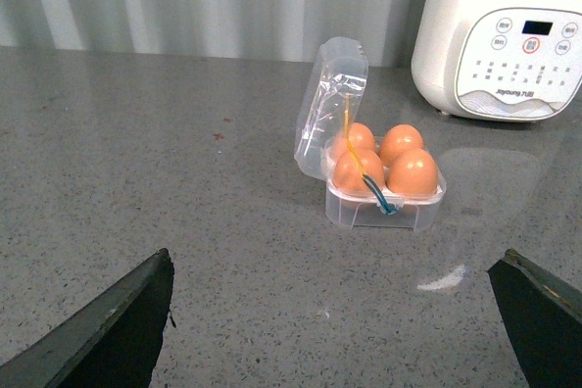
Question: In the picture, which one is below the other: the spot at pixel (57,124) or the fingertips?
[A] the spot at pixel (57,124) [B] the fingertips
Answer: [B]

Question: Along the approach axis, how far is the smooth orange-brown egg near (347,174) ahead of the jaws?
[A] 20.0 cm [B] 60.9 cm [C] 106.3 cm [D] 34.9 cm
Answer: [A]

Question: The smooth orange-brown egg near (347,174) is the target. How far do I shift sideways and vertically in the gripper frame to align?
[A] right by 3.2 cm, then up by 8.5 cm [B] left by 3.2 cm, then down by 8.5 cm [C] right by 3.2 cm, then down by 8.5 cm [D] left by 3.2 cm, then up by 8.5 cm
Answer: [C]

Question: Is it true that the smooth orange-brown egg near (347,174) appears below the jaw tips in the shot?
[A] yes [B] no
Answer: [B]

